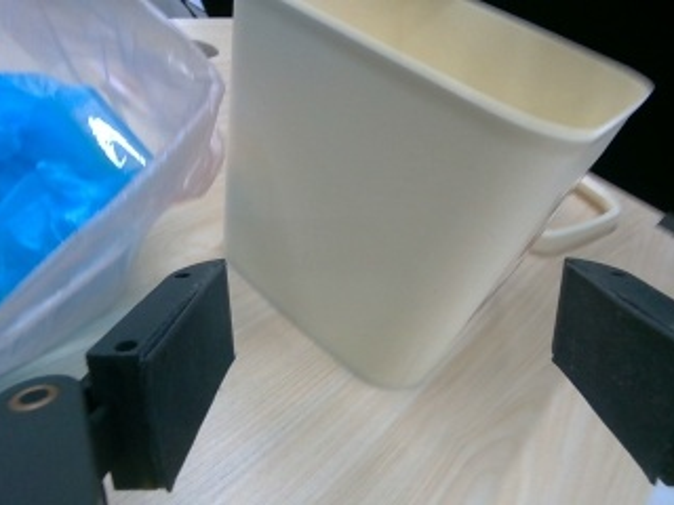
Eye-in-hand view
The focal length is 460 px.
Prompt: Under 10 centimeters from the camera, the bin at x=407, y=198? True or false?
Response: False.

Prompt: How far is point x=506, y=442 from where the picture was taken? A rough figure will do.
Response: 22 centimeters.

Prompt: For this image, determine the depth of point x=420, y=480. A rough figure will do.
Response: 19 centimeters.

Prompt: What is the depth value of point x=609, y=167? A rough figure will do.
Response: 72 centimeters.

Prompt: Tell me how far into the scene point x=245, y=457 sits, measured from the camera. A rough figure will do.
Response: 18 centimeters.

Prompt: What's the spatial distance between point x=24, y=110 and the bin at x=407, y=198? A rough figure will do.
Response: 15 centimeters.

